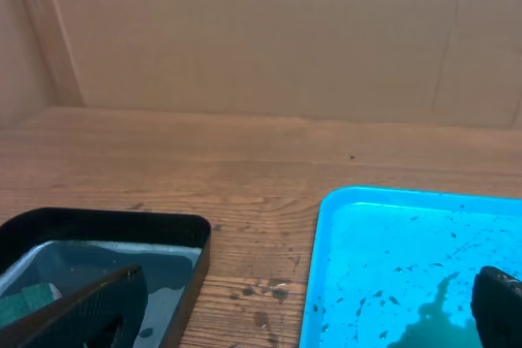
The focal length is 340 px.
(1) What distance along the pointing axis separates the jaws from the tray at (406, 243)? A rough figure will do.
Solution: 8 inches.
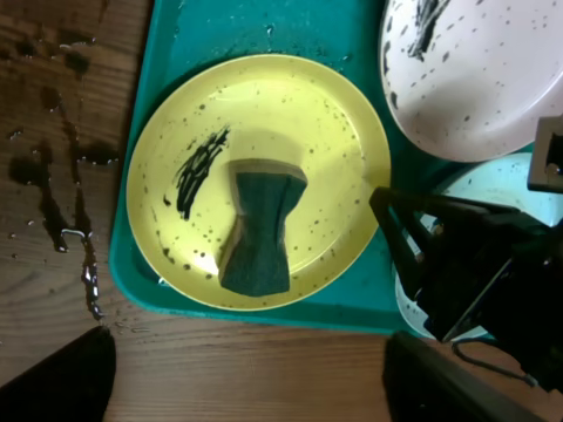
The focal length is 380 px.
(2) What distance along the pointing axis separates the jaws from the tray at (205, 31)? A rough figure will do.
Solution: 7 inches.
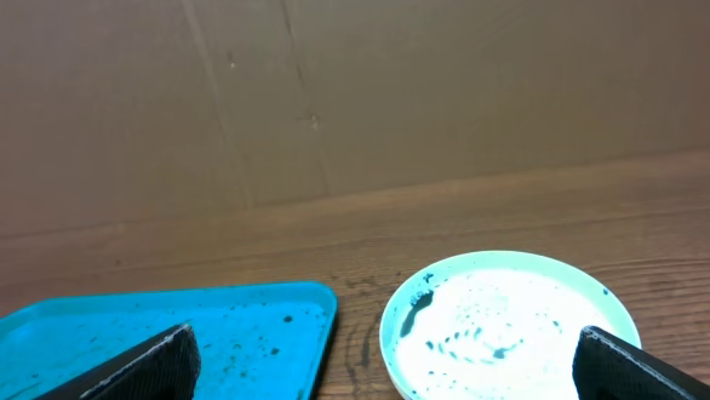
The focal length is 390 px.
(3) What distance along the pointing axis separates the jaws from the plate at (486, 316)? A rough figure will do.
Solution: 7 inches.
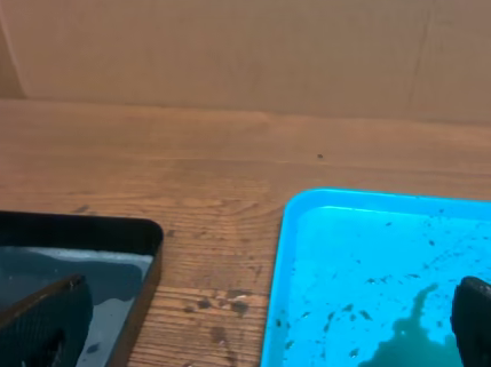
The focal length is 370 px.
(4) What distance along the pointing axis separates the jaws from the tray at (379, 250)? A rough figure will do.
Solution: 8 inches.
